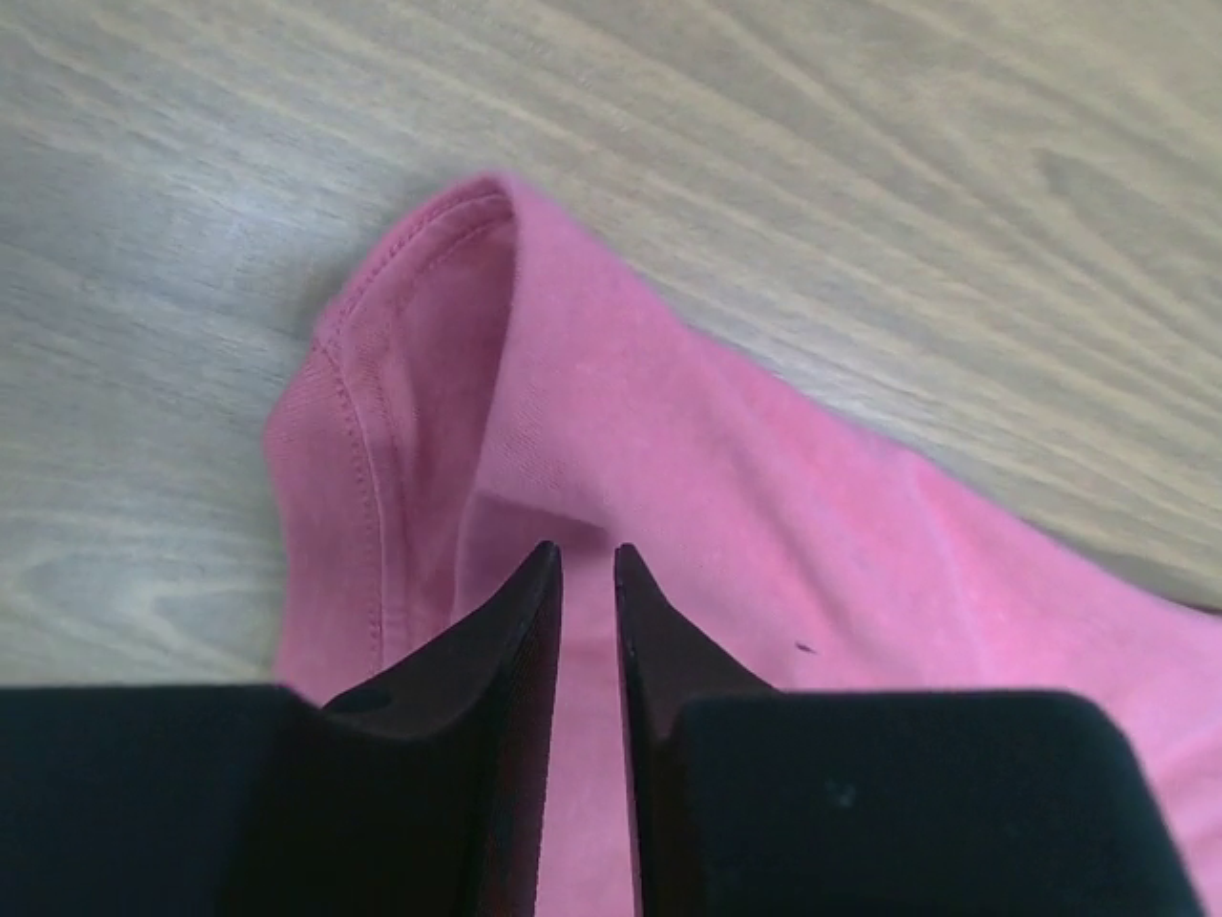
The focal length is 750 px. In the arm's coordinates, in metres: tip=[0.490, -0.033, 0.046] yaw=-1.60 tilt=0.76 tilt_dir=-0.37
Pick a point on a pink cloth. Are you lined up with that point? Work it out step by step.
Pink cloth: at (499, 392)
Spot straight below the gripper: (565, 541)
Offset right in the image ≈ -0.014 m
Offset up in the image ≈ 0.033 m
Image right, in the arm's axes = (cos(yaw), sin(yaw)) = (cos(-1.60), sin(-1.60)) = (-0.029, -1.000)
Image up, in the arm's axes = (-sin(yaw), cos(yaw)) = (1.000, -0.029)
Move = offset right × image right + offset up × image up = -0.014 × (-0.029, -1.000) + 0.033 × (1.000, -0.029) = (0.033, 0.013) m
Target = tip + move = (0.490, -0.033) + (0.033, 0.013) = (0.523, -0.020) m
Length of the move = √(0.033² + 0.013²) = 0.035 m
Lined up (within 0.02 m)? 0.035 ≥ 0.02, so no
